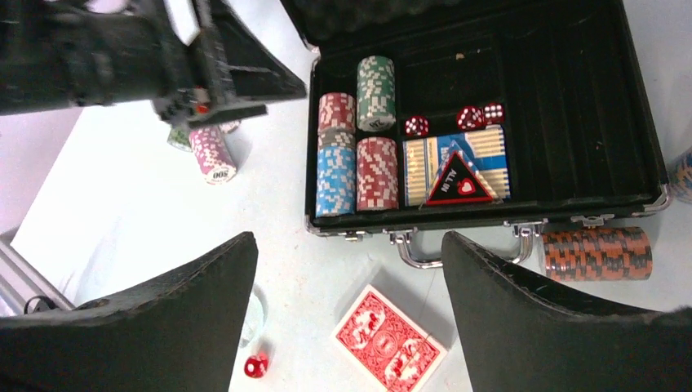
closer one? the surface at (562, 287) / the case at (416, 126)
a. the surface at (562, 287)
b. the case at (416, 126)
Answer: a
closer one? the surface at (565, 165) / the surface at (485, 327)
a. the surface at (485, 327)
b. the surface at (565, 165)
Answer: a
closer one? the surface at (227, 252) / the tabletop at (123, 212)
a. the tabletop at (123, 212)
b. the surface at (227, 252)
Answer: b
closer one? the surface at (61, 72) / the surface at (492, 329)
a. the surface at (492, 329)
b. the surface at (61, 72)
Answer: a
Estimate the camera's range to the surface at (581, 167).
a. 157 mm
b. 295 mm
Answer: b
